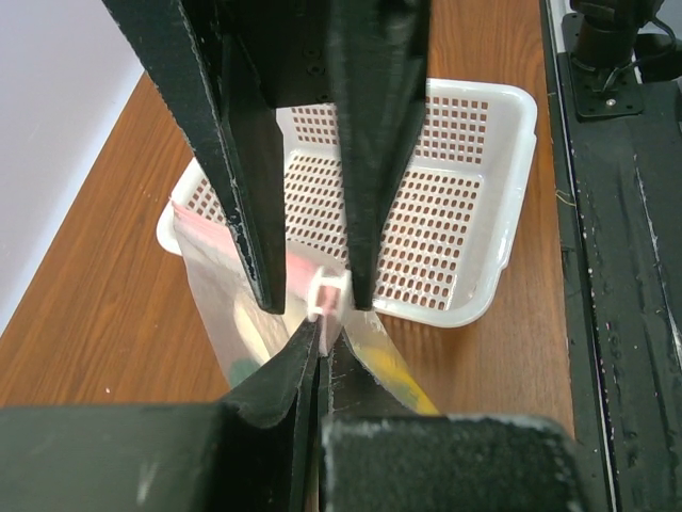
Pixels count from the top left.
### Estimate the distance that separates pixel (364,414) and pixel (597,341). (Unit: centimetres)
roughly 39 cm

### Give me the range from the camera to pixel (364,414). (Unit: centimetres)
roughly 7 cm

### If you measured from the camera, would pixel (492,202) or pixel (96,90) be closer?
pixel (492,202)

### Give the depth of pixel (628,137) relative to the camera. (Unit: centimetres)
roughly 48 cm

